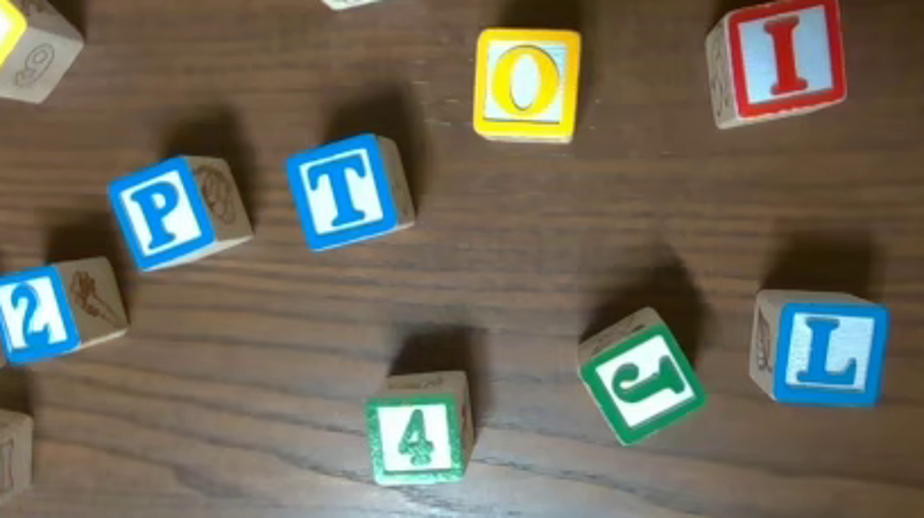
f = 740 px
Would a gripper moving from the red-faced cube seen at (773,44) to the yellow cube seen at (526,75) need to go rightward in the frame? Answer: No.
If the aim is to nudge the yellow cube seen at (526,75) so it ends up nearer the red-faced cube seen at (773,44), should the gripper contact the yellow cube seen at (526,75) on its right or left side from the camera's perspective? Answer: Left.
